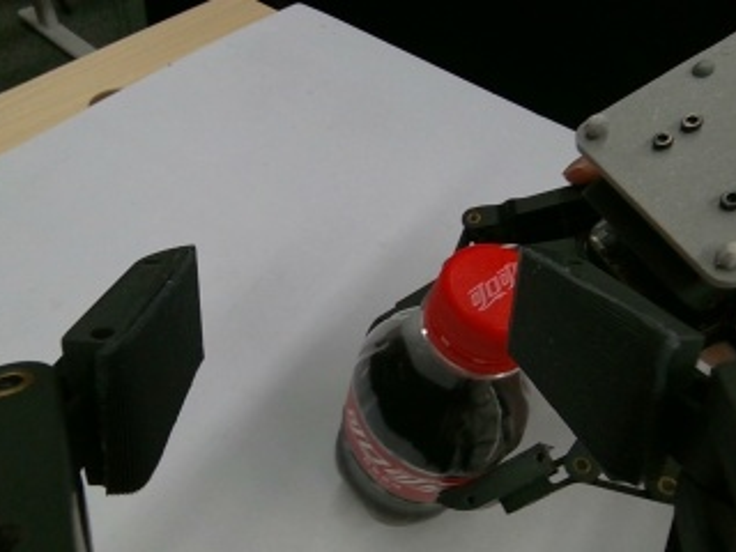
How far from the camera would you say the spot at x=203, y=378 is?
[1] 180 mm [2] 279 mm
2
Work out how far the spot at x=323, y=189 is from the camera's viewpoint.
[1] 833 mm [2] 1226 mm [3] 385 mm [4] 566 mm
3
I'm wondering how far the spot at x=594, y=79 is from the spot at x=323, y=189.
[1] 462 mm [2] 302 mm [3] 198 mm [4] 129 mm
1
Is distance camera to the spot at x=594, y=79 smaller than 1000 mm?
[1] Yes [2] No
1
